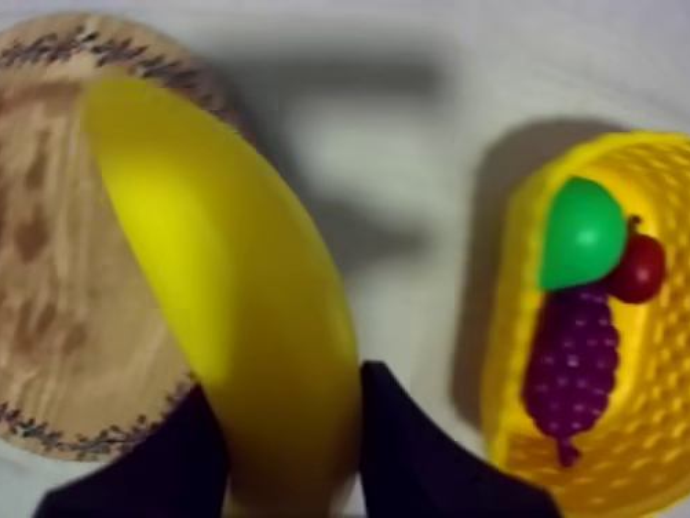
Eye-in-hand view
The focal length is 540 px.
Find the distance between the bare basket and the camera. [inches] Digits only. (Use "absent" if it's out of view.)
absent
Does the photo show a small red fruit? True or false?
True.
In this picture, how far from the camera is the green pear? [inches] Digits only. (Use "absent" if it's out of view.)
10.8
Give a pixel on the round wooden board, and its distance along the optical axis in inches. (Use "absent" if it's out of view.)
3,250, 12.4 inches
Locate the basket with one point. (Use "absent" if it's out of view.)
678,455
